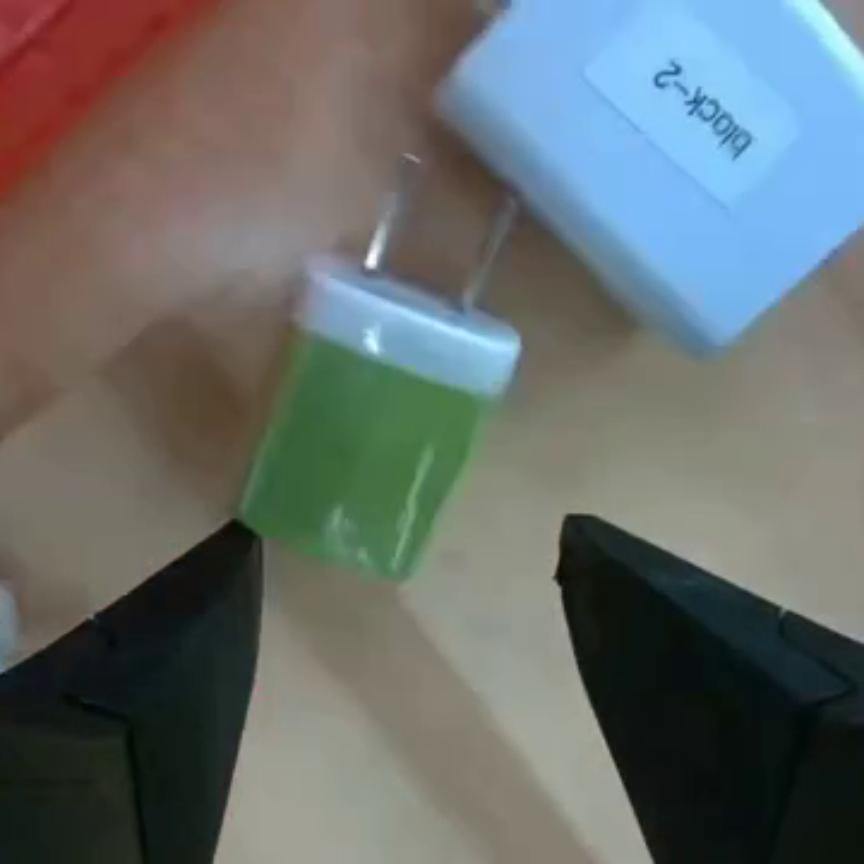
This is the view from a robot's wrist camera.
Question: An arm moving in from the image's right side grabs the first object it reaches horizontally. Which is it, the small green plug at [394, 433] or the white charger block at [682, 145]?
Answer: the white charger block

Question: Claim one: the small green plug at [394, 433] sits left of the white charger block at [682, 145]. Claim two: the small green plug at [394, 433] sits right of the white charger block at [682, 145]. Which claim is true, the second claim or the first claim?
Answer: the first claim

